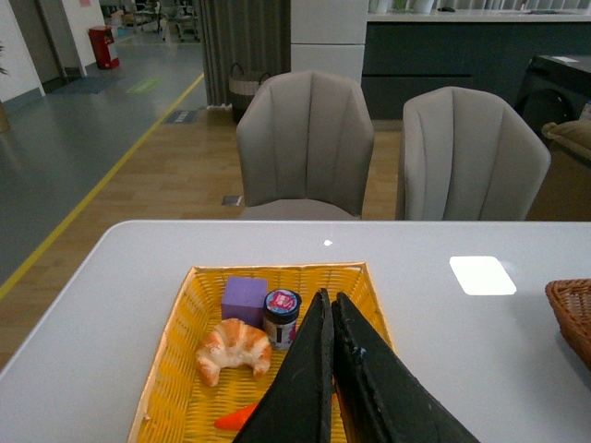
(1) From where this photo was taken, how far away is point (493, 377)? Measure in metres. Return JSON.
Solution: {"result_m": 0.486}
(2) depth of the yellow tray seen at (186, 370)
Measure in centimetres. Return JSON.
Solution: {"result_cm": 46.2}
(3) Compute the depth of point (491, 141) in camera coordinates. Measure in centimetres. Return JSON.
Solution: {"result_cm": 99.0}
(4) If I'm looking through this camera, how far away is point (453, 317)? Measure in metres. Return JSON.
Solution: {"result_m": 0.575}
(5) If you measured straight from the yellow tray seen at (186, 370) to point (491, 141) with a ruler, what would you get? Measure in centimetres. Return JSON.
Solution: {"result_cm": 94.7}
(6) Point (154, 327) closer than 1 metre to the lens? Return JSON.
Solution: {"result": true}
